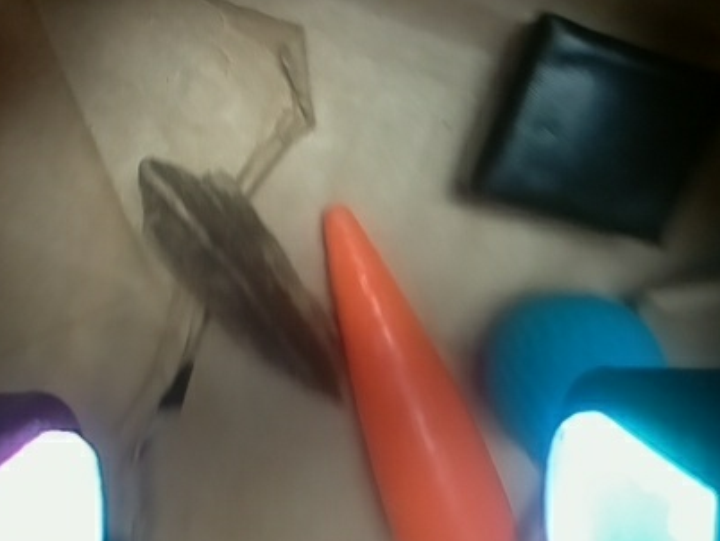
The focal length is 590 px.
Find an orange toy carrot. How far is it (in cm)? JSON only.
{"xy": [405, 411], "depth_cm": 14.1}
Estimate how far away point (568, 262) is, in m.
0.153
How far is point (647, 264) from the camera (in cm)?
15.3
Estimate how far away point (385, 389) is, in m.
0.142
